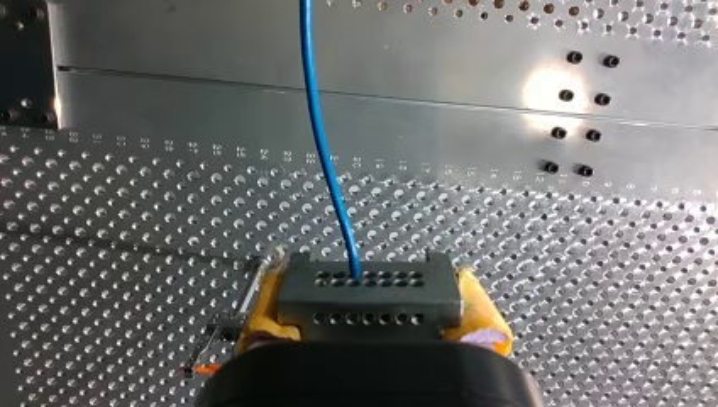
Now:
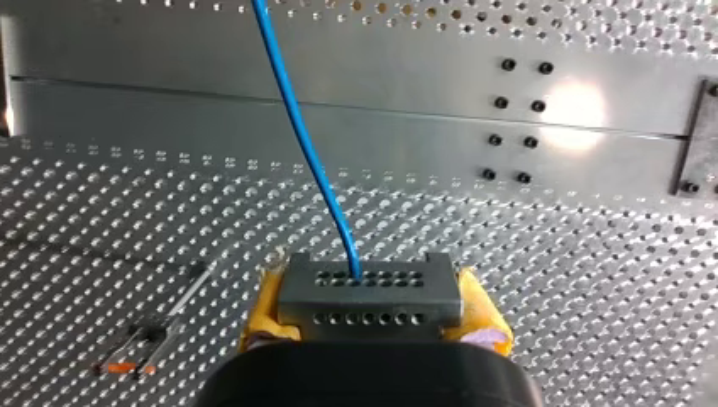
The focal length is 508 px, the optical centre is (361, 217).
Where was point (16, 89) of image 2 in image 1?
[63, 79]
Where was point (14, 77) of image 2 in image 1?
[61, 67]
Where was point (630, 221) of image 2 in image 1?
[685, 213]
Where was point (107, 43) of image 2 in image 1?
[162, 32]
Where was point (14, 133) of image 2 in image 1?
[61, 125]
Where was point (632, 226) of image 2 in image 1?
[686, 218]
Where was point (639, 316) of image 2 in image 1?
[688, 306]
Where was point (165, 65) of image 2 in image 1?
[222, 56]
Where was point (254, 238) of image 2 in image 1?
[309, 232]
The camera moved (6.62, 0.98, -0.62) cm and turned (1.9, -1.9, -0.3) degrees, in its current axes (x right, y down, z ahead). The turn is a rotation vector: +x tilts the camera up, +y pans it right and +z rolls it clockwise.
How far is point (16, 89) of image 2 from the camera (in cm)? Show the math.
In image 1: (63, 79)
Lens distortion: small
Without the rotation = (63, 79) rotated by (-1.9, 1.9, 0.3) degrees = (88, 98)
Disparity in x = 88 - 16 = 72 px
Pixels from centre = 88 - 361 = -273 px
Depth = (focal length * move right - pixels from centre * move ahead) / disparity = (508 * 6.62 - (-273) * (-0.62)) / 72 = (3362.96 - 169.26) / 72 = 3193.7 / 72 = 44.4 cm
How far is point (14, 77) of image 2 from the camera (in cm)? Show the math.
In image 1: (61, 67)
Lens distortion: small
Without the rotation = (61, 67) rotated by (-1.9, 1.9, 0.3) degrees = (87, 86)
Disparity in x = 87 - 14 = 73 px
Pixels from centre = 87 - 361 = -274 px
Depth = (focal length * move right - pixels from centre * move ahead) / disparity = (508 * 6.62 - (-274) * (-0.62)) / 73 = (3362.96 - 169.88) / 73 = 3193.08 / 73 = 43.7 cm
